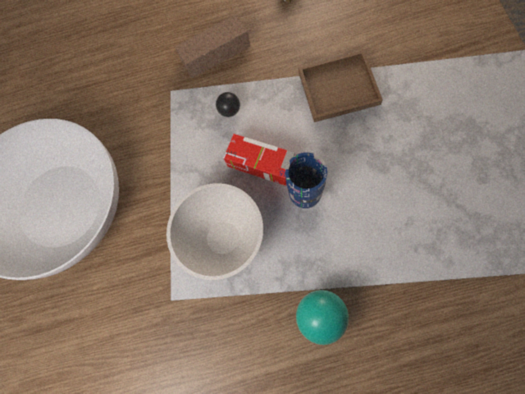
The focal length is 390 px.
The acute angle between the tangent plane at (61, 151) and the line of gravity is 56°.
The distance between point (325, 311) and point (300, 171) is 19 cm.
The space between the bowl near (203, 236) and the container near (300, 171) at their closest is 5 cm.
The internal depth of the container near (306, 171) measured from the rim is 9 cm.
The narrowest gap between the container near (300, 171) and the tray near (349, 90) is 9 cm.
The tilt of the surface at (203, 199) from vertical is 27°.
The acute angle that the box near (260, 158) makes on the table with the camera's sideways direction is 21°.
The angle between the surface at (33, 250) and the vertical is 63°.
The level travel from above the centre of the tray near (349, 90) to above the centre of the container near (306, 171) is 18 cm.
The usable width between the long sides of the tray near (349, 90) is 8 cm.
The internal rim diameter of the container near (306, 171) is 5 cm.
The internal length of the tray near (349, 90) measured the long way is 10 cm.
